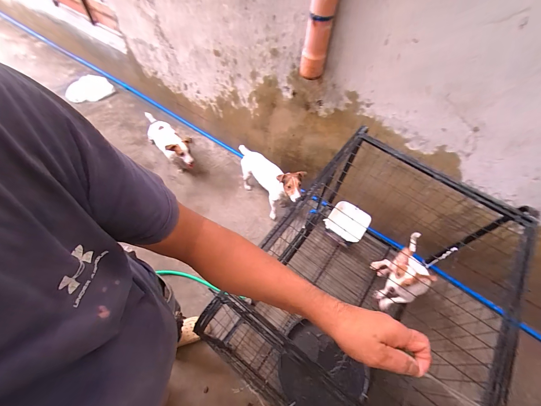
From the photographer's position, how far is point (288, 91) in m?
1.224

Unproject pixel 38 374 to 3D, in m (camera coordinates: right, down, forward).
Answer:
(-0.179, 0.133, 0.194)

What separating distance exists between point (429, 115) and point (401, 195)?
364mm

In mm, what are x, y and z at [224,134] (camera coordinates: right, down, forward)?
(-324, -483, 1781)

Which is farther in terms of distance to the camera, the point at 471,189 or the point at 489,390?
the point at 471,189

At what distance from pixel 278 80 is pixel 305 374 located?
1319mm

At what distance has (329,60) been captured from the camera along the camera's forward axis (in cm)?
100.3

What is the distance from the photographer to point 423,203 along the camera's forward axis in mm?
1117

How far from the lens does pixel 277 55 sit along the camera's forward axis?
1.082 metres

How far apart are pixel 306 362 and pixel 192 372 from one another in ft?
1.854

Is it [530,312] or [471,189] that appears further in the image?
[530,312]

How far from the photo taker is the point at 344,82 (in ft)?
3.330

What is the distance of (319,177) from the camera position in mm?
834

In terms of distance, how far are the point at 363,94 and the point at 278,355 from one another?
1162mm

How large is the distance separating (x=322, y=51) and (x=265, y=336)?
3.898ft

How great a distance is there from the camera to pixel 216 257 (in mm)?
367

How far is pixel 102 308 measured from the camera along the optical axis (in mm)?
255

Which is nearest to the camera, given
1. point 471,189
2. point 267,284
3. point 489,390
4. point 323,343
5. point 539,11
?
point 267,284

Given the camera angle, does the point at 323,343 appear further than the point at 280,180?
No

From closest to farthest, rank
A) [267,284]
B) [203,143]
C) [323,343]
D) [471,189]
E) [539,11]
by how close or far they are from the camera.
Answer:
[267,284] → [539,11] → [471,189] → [323,343] → [203,143]

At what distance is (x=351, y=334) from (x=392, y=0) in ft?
2.975

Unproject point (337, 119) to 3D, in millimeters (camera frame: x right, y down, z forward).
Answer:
(308, -388, 1162)

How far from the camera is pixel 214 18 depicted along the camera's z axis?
1127 millimetres
